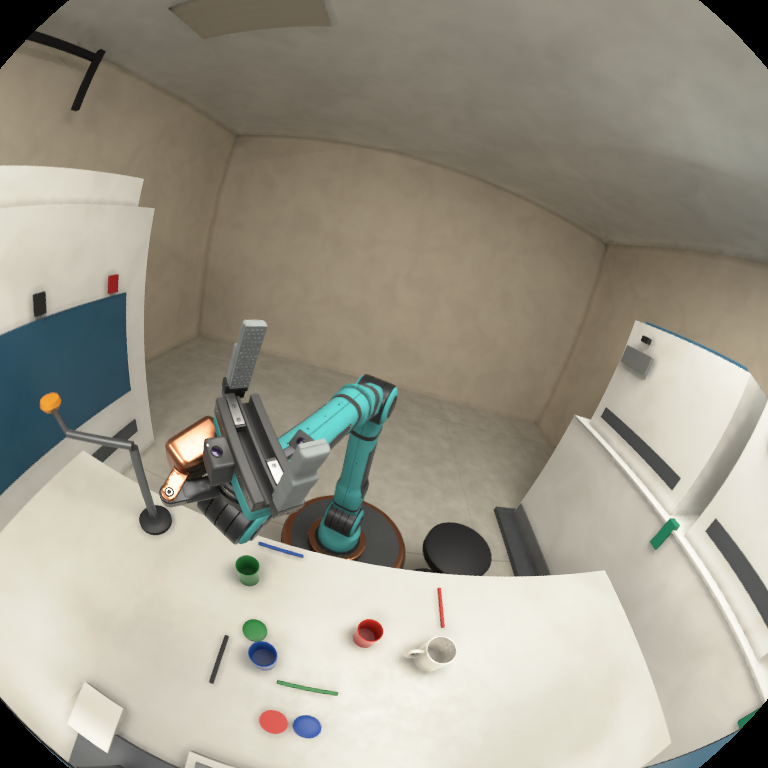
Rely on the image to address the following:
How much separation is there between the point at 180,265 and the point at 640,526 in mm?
4823

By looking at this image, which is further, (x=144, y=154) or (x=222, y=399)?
(x=144, y=154)

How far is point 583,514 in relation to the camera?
146.6 cm

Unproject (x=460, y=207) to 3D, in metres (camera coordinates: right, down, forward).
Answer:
(0.934, -2.155, 3.139)

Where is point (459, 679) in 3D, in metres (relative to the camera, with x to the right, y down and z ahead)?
(0.194, 0.758, 0.482)

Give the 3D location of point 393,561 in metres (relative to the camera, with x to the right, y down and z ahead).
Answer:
(0.043, 0.805, 1.194)

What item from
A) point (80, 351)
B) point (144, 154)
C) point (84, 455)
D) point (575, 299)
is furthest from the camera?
point (575, 299)

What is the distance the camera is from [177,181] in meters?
2.199

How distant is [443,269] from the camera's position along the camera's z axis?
3.466m

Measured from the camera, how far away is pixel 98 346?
1.102 meters

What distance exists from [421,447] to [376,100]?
3.262 m

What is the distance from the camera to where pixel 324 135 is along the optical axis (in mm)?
2674

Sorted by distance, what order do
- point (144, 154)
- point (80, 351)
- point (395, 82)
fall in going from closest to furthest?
point (80, 351) → point (395, 82) → point (144, 154)

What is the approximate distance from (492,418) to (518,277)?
1.977 metres

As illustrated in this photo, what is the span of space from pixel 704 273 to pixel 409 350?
3.680 m

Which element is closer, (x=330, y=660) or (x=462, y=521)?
(x=330, y=660)

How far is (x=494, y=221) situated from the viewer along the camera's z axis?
3179 mm

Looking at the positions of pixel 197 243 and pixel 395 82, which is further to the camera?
pixel 197 243

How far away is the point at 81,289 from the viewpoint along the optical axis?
2.885ft

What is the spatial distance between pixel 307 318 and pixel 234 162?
8.206ft

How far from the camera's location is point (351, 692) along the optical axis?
420mm

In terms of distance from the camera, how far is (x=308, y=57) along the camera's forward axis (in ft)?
3.640

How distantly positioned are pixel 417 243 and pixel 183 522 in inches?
139.70
